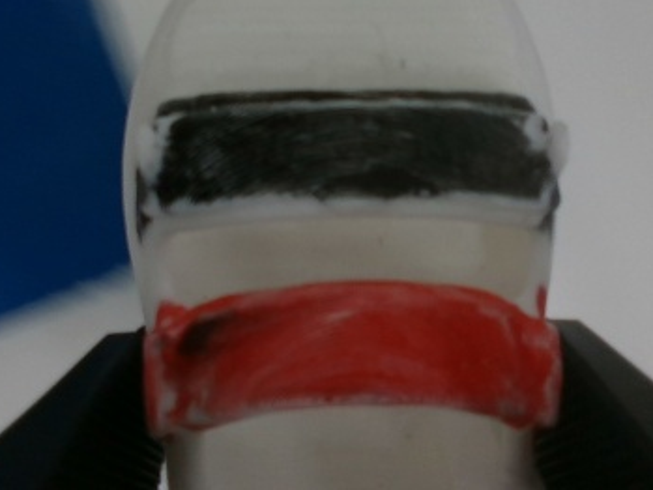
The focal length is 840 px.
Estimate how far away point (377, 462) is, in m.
0.08
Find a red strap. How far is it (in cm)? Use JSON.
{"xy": [339, 343], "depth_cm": 8.1}
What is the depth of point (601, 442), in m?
0.10
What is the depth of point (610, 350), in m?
0.10
